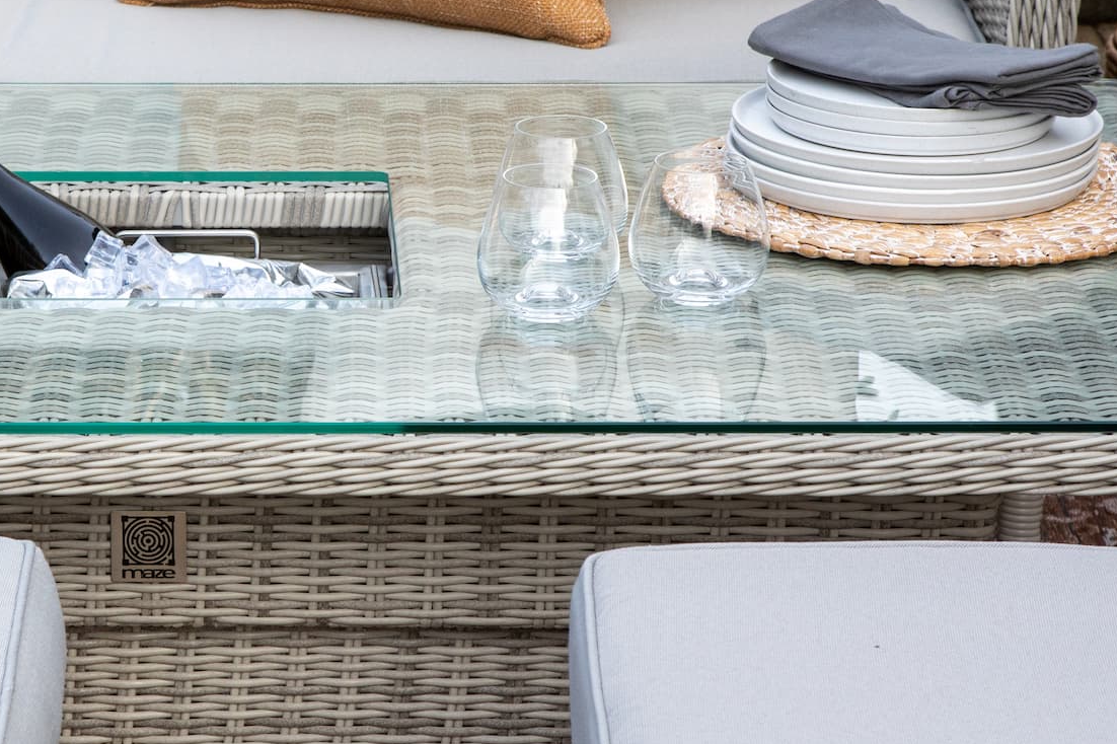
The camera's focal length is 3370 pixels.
**The folded grey napkin near x=923, y=60: how long (m)?**
Looks like 0.24 m.

**How long is the white ceramic plate near x=908, y=161 in reality (m)?**
Roughly 0.26 m at its longest.

